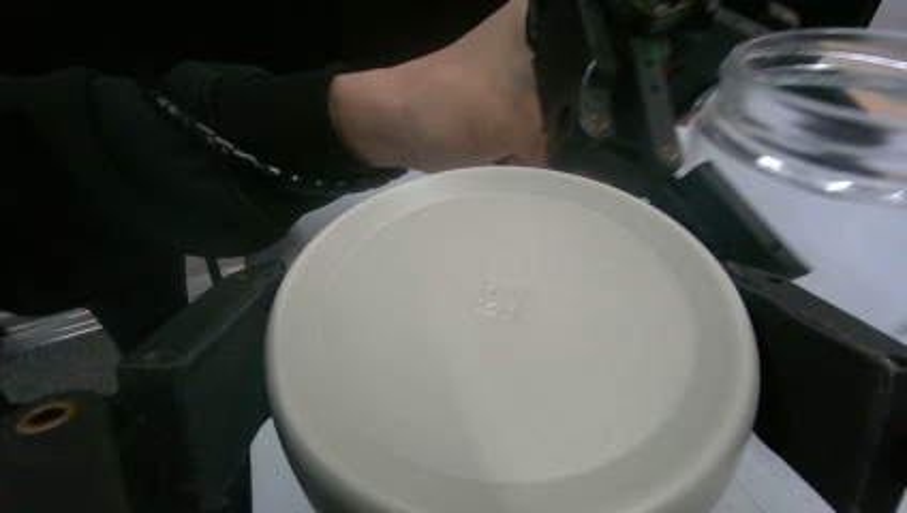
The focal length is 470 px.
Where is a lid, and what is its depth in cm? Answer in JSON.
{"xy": [514, 343], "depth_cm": 7.3}
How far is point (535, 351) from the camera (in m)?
0.072
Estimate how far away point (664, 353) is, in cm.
7.1
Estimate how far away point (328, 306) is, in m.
0.078
